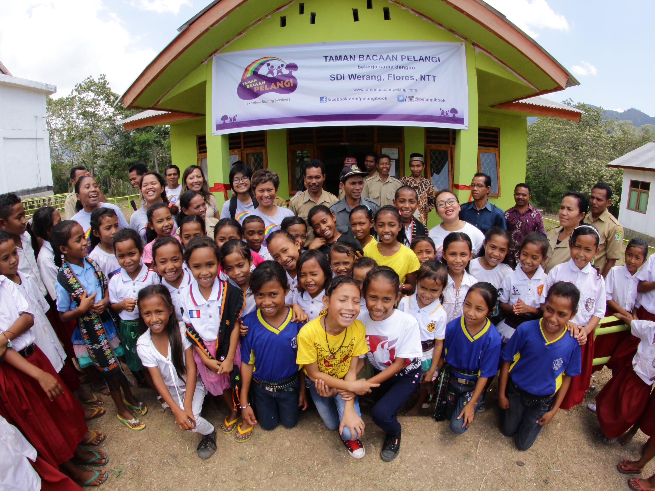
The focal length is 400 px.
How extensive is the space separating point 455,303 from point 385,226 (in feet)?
2.47

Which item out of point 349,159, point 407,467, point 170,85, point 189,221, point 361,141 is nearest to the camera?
point 407,467

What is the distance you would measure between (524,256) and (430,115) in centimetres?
306

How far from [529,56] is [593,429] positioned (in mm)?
4307

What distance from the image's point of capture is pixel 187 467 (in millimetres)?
2580

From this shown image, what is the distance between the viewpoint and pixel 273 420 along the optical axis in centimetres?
283

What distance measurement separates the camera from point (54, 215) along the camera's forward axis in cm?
338

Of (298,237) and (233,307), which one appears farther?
(298,237)

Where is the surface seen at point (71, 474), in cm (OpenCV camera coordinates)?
(-158, 141, 244)

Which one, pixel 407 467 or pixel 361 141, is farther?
pixel 361 141

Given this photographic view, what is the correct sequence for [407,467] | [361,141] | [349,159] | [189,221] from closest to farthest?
[407,467], [189,221], [349,159], [361,141]

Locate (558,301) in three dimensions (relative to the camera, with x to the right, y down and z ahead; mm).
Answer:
(1425, 346, 2456)

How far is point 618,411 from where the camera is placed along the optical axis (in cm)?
270

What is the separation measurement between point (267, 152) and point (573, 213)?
225 inches

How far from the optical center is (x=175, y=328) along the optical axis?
8.76 ft

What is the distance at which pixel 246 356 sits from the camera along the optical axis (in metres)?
2.68

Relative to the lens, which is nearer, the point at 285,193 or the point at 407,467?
the point at 407,467

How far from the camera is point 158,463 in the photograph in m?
2.62

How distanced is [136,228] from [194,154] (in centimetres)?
580

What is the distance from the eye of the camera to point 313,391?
111 inches

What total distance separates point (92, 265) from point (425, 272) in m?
2.36

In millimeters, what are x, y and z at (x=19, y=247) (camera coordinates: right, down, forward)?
(-2317, 19, 2982)

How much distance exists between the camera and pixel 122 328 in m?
2.86
